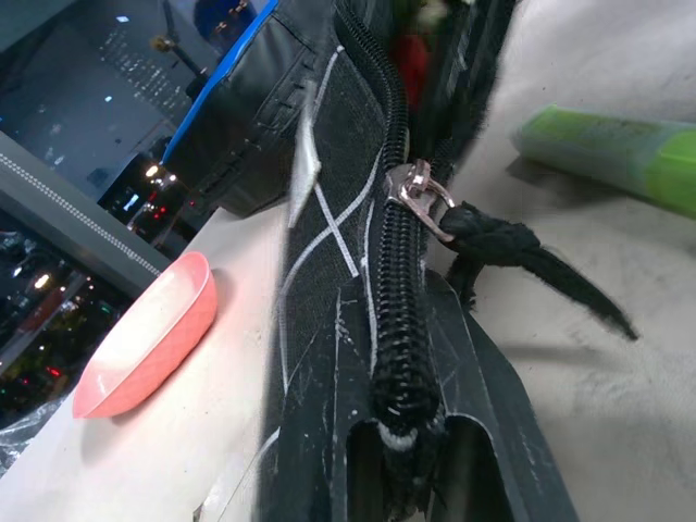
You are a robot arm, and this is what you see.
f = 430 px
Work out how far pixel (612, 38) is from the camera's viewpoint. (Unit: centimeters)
about 21.6 cm
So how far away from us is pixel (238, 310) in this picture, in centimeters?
about 32.7 cm
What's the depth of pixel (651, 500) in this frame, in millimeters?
about 87 mm
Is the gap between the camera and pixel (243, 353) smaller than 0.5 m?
yes
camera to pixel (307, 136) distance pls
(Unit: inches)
about 5.1 in
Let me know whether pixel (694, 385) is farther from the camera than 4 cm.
yes
